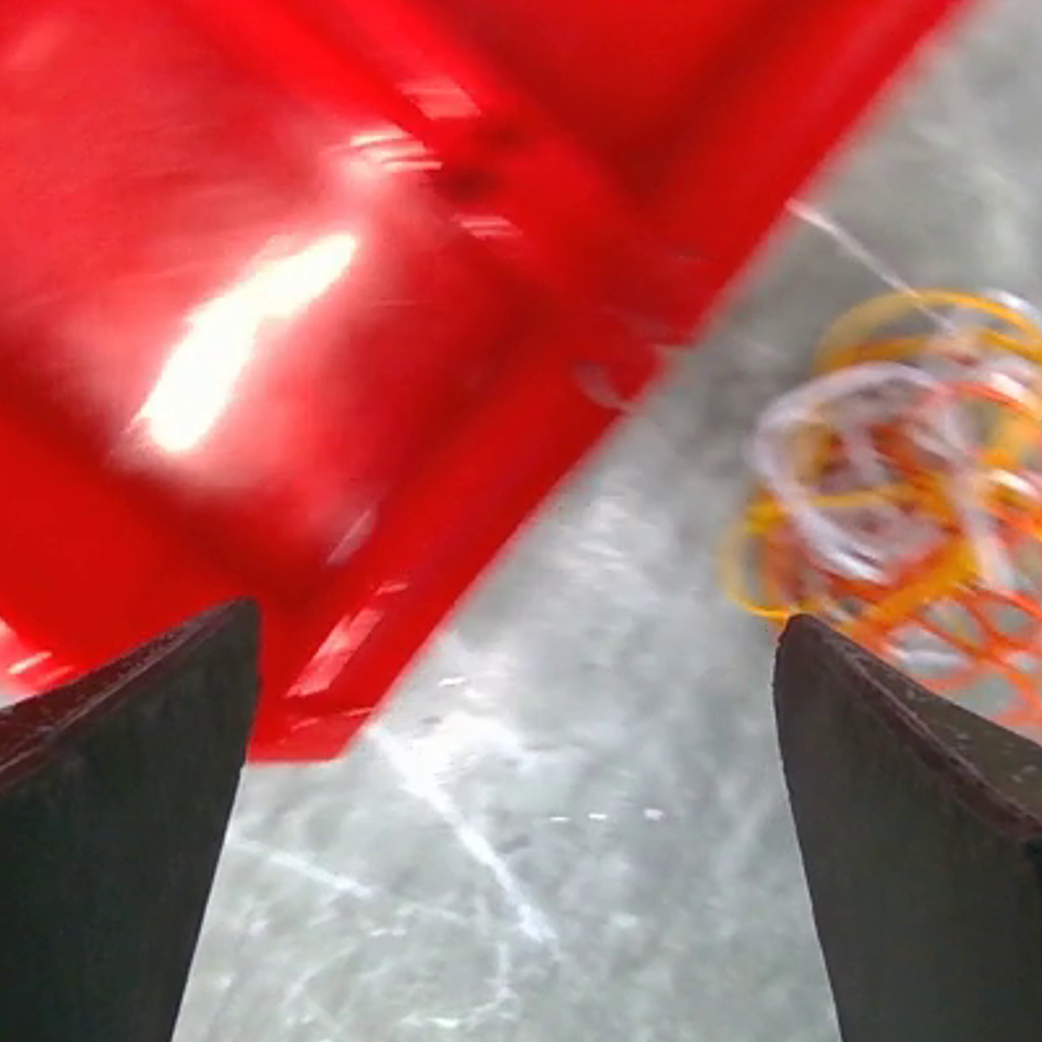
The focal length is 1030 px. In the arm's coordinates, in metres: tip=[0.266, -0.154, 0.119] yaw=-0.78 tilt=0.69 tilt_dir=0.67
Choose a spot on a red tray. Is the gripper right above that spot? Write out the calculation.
Red tray: pixel (207, 238)
Where the gripper would land: (498, 533)
Error right in the picture ≈ -0.065 m
Error up in the picture ≈ 0.063 m
Picture right, in the arm's axes = (cos(yaw), sin(yaw)) = (cos(-0.78), sin(-0.78)) = (0.711, -0.703)
Picture up, in the arm's axes = (-sin(yaw), cos(yaw)) = (0.703, 0.711)
Move = error right * picture right + error up * picture up = -0.065 * (0.711, -0.703) + 0.063 * (0.703, 0.711) = (-0.002, 0.090) m
New position = tip + move = (0.266, -0.154) + (-0.002, 0.090) = (0.264, -0.064) m
Distance to move = sqrt((-0.002)^2 + 0.090^2) = 0.090 m
Lined up (within 0.02 m)? 0.090 >= 0.02, so no
